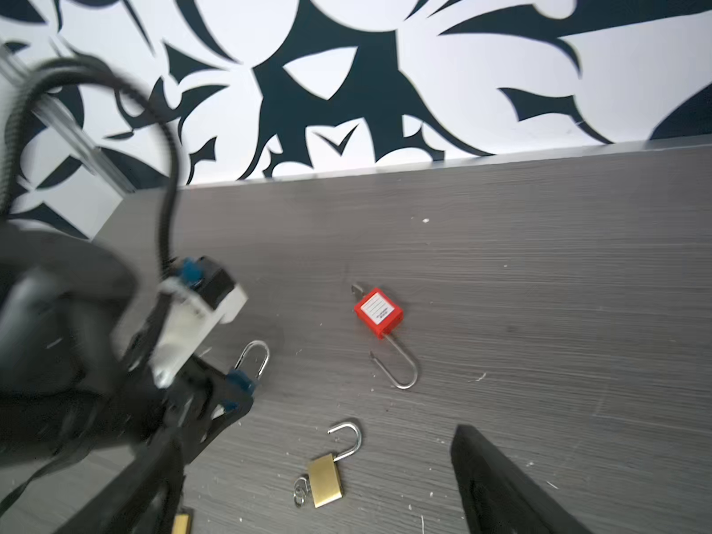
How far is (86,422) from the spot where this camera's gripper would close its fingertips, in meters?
0.172

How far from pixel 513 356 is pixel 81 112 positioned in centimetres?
88.4

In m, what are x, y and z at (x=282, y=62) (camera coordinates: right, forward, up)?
(-0.116, 0.459, 0.299)

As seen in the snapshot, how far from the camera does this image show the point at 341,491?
277 mm

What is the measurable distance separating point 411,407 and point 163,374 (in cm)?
23.4

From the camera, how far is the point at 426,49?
0.426 meters

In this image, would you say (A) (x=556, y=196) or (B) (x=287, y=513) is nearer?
(B) (x=287, y=513)

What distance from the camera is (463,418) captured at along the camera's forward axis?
0.301 meters

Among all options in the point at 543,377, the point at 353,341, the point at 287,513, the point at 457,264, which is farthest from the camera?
the point at 457,264

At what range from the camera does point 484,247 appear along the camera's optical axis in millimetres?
406

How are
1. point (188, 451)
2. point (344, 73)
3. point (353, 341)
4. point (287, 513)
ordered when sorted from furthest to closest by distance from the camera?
point (344, 73) → point (353, 341) → point (287, 513) → point (188, 451)

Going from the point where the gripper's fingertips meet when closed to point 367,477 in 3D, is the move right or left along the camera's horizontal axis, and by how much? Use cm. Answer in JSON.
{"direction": "right", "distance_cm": 2.2}

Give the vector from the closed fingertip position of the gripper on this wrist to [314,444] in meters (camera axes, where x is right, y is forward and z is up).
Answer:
(-0.032, 0.216, -0.123)

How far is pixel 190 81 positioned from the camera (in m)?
0.501

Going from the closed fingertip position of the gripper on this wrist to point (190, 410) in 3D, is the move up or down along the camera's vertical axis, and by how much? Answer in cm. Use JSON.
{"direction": "down", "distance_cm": 4.4}

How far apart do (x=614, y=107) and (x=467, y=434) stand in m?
0.539

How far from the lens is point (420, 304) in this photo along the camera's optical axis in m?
0.377

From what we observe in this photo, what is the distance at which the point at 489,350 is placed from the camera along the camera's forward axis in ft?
1.091

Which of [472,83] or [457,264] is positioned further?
[472,83]

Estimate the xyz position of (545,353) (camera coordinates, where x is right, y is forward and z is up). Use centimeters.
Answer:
(18.6, 32.3, -8.1)

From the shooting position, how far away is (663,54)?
403mm

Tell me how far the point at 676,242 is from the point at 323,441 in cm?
42.7

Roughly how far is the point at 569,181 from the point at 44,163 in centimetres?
97.4

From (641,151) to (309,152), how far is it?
48.7 cm

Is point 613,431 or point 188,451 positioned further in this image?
point 613,431

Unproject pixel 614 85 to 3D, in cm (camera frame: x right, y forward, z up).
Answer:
(32.9, 43.2, 21.9)

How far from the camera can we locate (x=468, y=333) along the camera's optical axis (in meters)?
0.347
